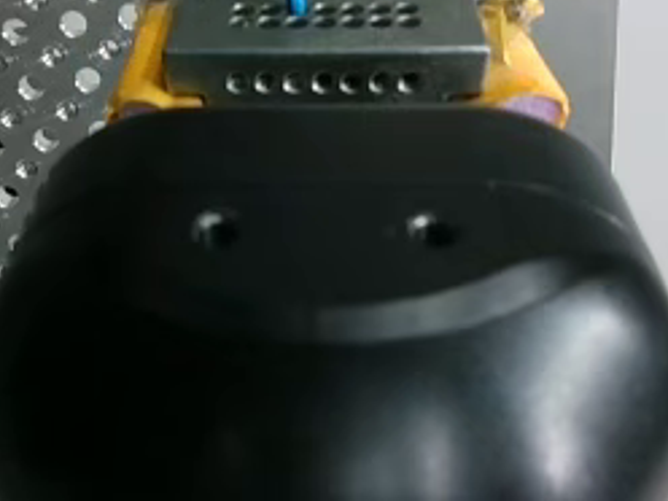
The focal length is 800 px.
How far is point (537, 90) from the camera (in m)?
0.124
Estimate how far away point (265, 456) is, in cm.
6.3
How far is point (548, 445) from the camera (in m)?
0.064
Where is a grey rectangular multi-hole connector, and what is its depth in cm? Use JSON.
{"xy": [381, 44], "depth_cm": 12.4}
